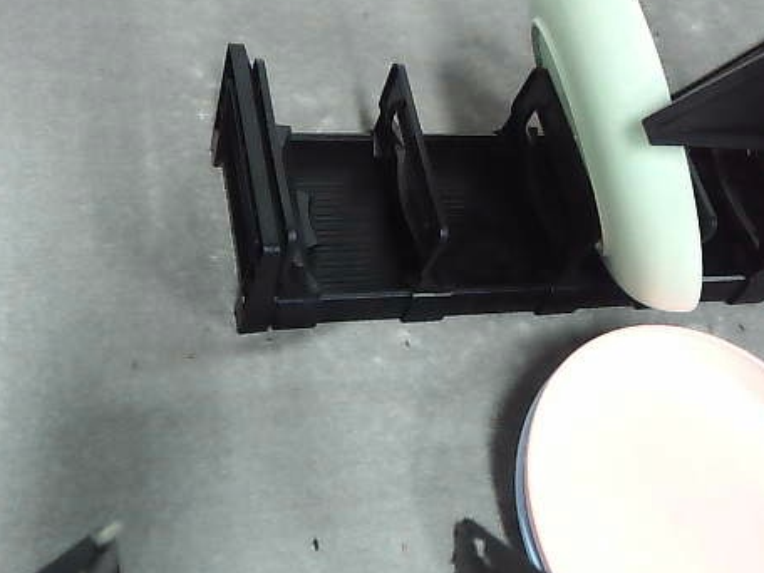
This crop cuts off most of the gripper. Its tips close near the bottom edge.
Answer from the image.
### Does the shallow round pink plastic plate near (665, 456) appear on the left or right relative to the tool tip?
Right.

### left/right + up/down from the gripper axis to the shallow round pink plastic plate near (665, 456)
198 millimeters to the right, then 116 millimeters down.

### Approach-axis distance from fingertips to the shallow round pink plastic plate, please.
Roughly 256 millimeters.

